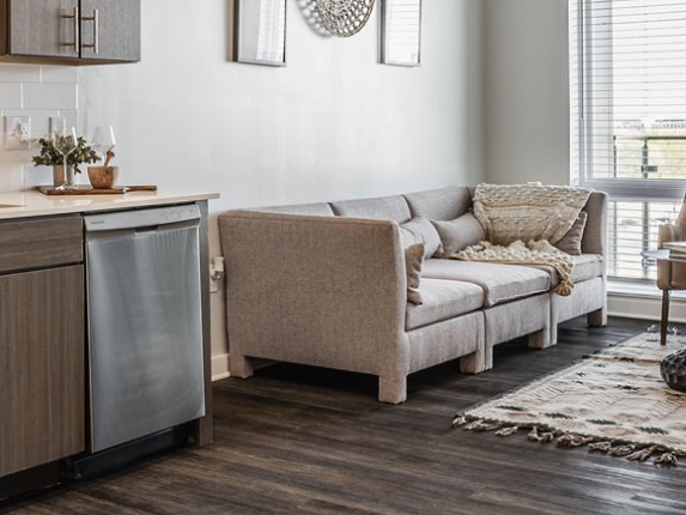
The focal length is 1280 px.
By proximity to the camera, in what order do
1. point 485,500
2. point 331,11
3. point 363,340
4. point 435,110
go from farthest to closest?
1. point 435,110
2. point 331,11
3. point 363,340
4. point 485,500

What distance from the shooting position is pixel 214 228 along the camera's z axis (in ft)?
17.9

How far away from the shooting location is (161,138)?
5.04 m

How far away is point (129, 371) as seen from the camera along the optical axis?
151 inches

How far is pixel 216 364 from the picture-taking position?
5.37 m

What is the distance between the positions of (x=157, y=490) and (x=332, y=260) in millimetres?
1614

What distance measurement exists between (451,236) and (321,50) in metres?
1.21

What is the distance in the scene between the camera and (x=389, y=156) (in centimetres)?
686

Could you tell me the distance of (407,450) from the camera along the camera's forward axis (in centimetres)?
428

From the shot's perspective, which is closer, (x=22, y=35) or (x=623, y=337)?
(x=22, y=35)

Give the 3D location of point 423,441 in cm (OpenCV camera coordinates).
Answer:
(25, 61, 442)

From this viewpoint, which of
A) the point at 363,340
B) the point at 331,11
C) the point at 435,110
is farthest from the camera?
the point at 435,110

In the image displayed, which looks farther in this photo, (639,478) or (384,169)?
(384,169)

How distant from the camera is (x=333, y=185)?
20.8 feet

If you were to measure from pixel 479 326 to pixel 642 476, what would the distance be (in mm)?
1651

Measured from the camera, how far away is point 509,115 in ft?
25.9

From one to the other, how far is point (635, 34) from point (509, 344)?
84.1 inches

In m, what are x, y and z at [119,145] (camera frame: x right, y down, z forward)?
(-0.84, -0.43, 4.81)

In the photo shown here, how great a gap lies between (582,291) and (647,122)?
4.29ft

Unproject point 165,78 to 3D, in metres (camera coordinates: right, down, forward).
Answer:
(-0.70, -0.71, 5.05)

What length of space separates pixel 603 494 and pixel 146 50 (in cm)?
234

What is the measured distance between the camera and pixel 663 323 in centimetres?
648

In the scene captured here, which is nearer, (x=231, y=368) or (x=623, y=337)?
(x=231, y=368)
